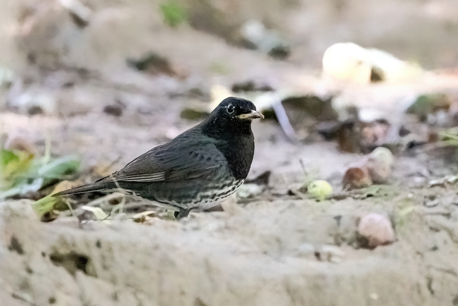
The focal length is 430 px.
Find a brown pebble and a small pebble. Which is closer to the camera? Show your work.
Brown pebble: pixel (356, 178), depth ≈ 39.8 cm
Small pebble: pixel (376, 229), depth ≈ 35.9 cm
Depths: 35.9 < 39.8
Closer to the camera: small pebble
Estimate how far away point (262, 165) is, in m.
0.411
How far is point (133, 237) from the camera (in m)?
0.345
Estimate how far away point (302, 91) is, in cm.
42.8
